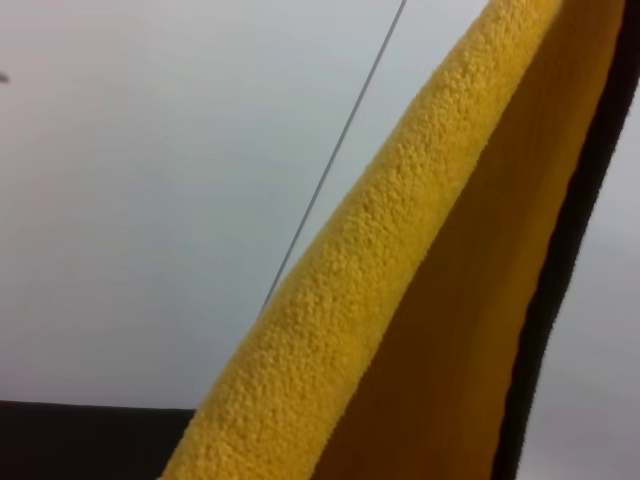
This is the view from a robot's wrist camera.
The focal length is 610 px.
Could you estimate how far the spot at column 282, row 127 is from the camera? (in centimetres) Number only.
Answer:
54.8
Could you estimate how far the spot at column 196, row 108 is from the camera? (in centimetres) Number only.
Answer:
48.6
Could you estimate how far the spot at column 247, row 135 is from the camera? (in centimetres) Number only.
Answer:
52.3
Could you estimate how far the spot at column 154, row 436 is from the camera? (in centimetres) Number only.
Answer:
47.9
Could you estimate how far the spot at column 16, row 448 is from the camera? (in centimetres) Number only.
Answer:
38.1
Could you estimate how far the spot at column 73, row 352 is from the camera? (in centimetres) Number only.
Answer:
46.0
